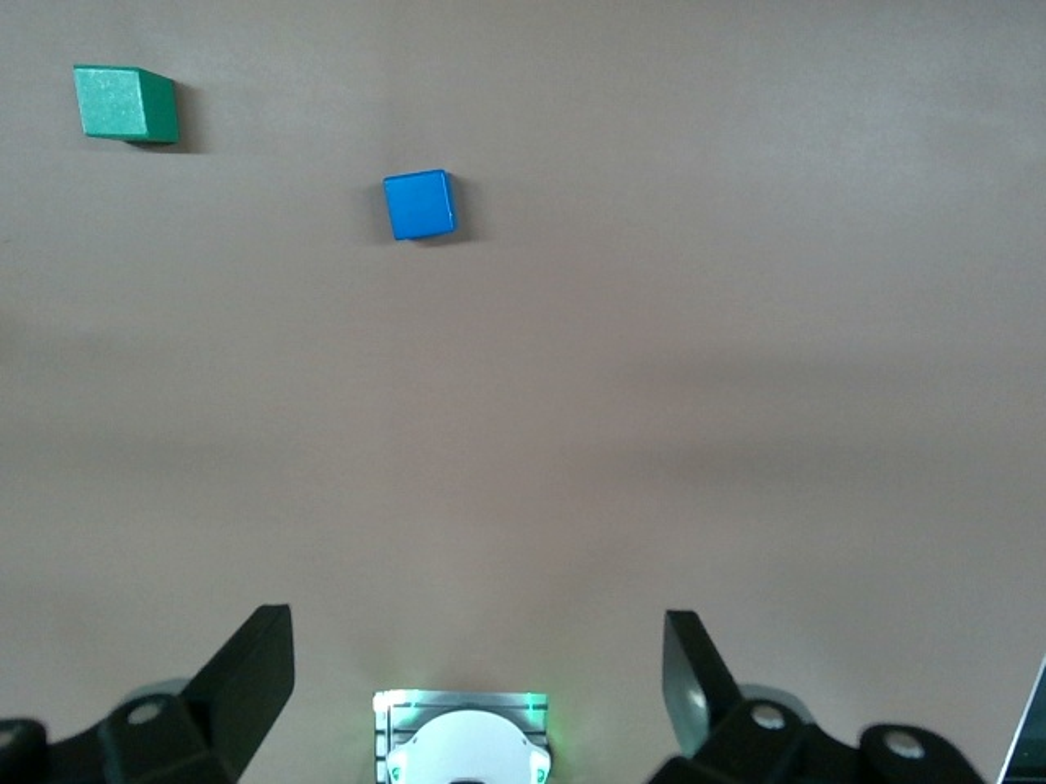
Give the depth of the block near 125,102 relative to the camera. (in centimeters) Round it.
48 cm, roughly.
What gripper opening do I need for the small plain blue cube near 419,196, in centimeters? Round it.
Looks like 5 cm.
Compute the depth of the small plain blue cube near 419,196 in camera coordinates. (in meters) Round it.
Roughly 0.51 m from the viewpoint.
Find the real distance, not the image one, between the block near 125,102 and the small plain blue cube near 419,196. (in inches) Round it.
roughly 9 in
